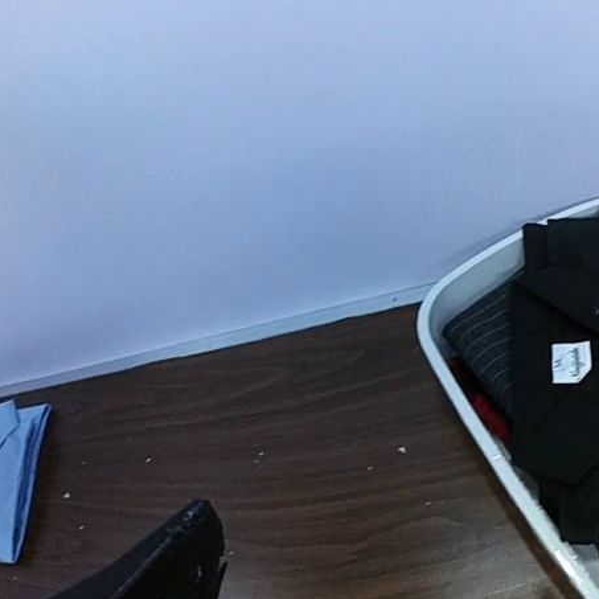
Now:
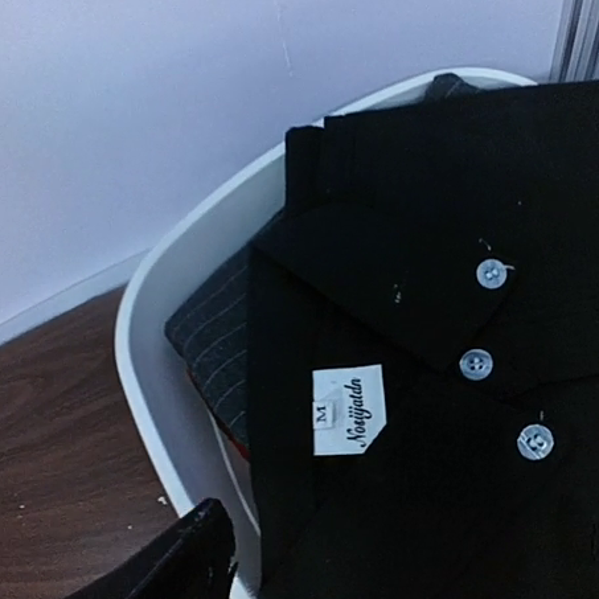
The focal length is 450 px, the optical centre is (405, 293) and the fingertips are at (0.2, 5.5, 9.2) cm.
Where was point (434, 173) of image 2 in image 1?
out of view
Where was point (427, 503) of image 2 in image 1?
out of view
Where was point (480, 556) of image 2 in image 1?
out of view
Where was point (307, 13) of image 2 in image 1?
[533, 155]
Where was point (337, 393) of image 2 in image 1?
[566, 354]
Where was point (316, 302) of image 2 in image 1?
[552, 312]
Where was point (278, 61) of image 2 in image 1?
[512, 181]
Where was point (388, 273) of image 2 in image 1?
[590, 300]
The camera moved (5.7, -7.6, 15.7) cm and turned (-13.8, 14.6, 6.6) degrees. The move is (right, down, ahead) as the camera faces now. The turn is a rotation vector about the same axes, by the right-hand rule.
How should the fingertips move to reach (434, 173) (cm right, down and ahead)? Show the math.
Same point in image 1: out of view, so can't triangulate
Estimated depth ≈ 19.0 cm
Right of the camera = (x − centre x) × depth ÷ focal length = (434 − 405) × 19.0 ÷ 450 = 1.2 cm
Down from the camera = (y − centre y) × depth ÷ focal length = (173 − 293) × 19.0 ÷ 450 = -5.1 cm
From the fingertips = (right, down, depth) − fingertips = (1.2, -5.1, 19.0) − (0.2, 5.5, 9.2) = (1.0, -10.6, 9.8) cm
Between the fingers? no
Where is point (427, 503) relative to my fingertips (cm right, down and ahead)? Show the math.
Same point in image 1: out of view, so can't triangulate
Estimated depth ≈ 13.1 cm
Right of the camera ≈ 0.7 cm
Down from the camera ≈ 6.6 cm
From the fingertips = (right, down, depth) − fingertips = (0.7, 6.6, 13.1) − (0.2, 5.5, 9.2) = (0.5, 1.1, 3.9) cm
Between the fingers? no
